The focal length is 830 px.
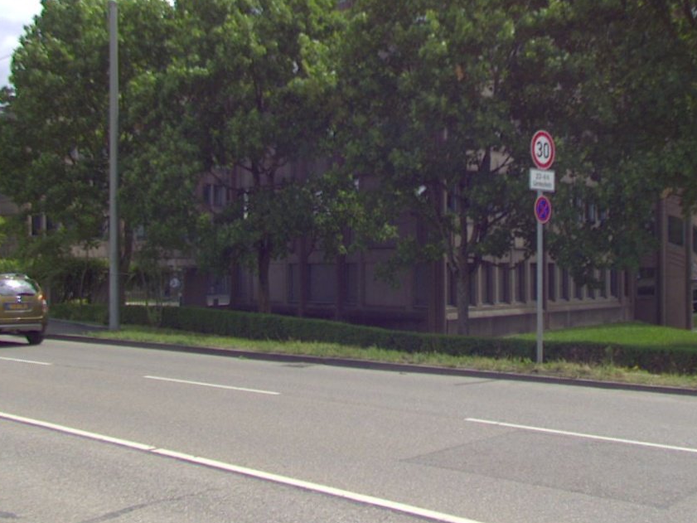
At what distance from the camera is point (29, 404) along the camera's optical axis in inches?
397

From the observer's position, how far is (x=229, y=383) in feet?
40.6

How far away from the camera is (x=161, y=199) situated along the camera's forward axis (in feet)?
76.4

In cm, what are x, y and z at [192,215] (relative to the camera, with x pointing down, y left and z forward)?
(-132, 457, 2444)

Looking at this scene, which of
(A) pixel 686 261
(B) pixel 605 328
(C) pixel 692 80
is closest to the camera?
(C) pixel 692 80

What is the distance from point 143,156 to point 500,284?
15.8 metres

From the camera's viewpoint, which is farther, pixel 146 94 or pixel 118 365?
pixel 146 94

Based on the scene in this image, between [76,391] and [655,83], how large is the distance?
14.0 meters

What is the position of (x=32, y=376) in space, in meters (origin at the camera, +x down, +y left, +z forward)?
(1.76, 4.98, 13.14)

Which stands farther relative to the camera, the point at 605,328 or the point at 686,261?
the point at 686,261

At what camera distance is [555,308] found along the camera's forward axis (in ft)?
122

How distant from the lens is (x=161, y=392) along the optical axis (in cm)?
1094

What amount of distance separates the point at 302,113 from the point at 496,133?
11.0 meters

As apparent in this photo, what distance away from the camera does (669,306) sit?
4182cm

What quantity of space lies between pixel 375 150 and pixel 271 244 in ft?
23.4

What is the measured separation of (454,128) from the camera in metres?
19.6

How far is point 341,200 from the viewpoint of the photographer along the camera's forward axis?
26374 millimetres

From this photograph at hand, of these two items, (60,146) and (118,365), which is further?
(60,146)

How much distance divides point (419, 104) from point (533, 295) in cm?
1629

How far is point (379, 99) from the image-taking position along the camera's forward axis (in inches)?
892

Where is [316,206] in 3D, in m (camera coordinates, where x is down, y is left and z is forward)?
(-1.76, 1.05, 27.12)

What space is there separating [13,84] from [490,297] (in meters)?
19.8

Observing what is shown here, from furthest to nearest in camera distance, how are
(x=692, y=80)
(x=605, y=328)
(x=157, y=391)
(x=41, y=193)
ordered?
(x=605, y=328) → (x=41, y=193) → (x=692, y=80) → (x=157, y=391)
